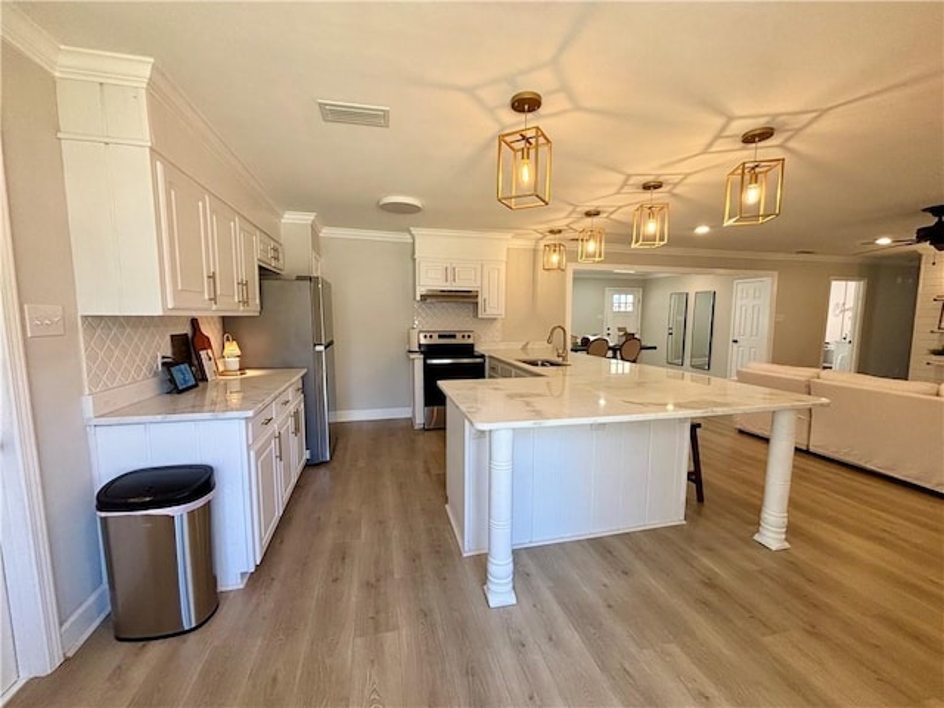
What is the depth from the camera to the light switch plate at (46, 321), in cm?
145.5
